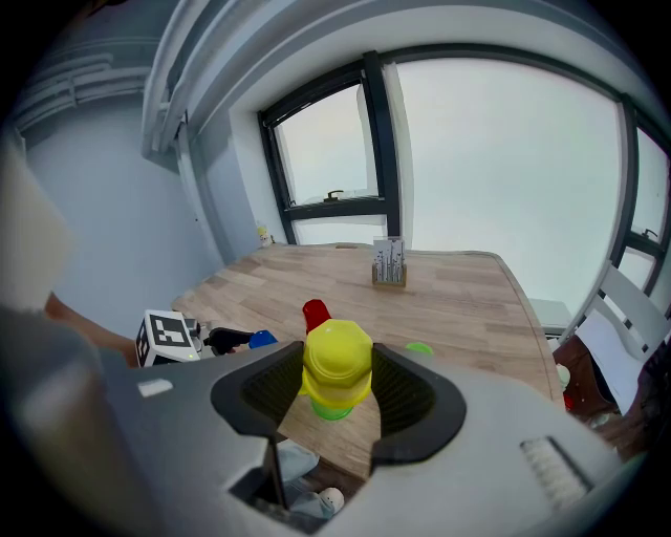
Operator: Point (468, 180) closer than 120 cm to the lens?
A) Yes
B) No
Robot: A
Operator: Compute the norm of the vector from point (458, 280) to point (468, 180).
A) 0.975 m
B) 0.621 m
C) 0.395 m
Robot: B
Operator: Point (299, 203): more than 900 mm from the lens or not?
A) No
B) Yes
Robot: B
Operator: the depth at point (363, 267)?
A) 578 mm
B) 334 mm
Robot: A
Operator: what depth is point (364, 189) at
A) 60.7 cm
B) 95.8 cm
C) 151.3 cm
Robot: B
